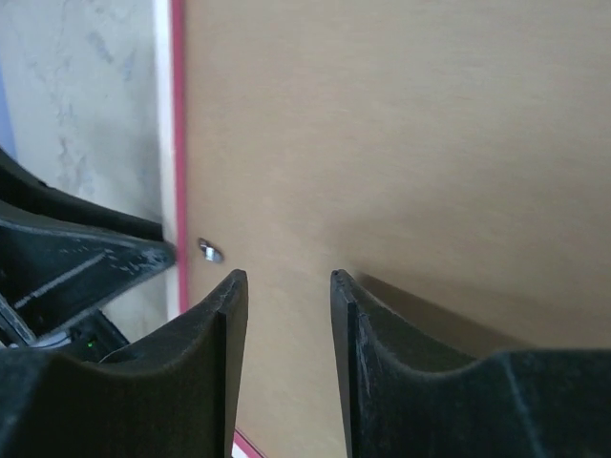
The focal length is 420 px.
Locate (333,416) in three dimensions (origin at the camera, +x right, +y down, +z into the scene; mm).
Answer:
(13, 85, 187)

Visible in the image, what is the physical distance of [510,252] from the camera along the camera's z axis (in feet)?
0.374

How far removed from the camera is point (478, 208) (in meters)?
0.117

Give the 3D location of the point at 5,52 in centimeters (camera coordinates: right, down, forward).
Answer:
(-33.0, -19.5, 44.3)

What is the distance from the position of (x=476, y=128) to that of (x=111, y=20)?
0.821 feet

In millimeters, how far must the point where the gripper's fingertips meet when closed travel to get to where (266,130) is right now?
64

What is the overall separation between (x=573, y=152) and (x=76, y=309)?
222 millimetres

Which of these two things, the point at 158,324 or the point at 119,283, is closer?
the point at 119,283

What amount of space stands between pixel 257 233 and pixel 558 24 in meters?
0.137

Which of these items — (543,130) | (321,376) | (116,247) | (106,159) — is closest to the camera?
(543,130)

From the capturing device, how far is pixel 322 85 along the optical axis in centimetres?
14.6

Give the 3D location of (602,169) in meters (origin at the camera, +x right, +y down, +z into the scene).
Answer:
(0.067, -0.013, 0.095)

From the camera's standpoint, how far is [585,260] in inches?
4.01

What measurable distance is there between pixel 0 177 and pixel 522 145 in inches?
9.52

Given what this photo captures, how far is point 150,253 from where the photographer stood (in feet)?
0.716

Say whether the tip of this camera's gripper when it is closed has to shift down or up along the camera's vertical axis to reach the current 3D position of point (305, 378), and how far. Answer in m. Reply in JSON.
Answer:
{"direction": "down", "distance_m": 0.054}

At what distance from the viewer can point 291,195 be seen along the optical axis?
173 mm

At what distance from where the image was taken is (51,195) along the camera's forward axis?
0.739 ft

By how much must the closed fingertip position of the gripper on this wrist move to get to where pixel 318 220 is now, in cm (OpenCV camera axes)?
(1.1, -2.1, 1.7)

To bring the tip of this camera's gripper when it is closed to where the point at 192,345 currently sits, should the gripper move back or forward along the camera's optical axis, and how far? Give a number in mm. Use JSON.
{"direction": "back", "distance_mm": 70}

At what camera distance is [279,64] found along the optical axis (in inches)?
6.26

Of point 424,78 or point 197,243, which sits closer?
point 424,78

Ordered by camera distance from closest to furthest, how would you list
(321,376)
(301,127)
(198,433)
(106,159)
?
(198,433) → (301,127) → (321,376) → (106,159)

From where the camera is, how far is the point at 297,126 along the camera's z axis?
0.528 feet

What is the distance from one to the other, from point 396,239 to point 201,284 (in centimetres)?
13.9

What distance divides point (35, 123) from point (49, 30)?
0.123 m

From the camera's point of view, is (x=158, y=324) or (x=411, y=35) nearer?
(x=411, y=35)
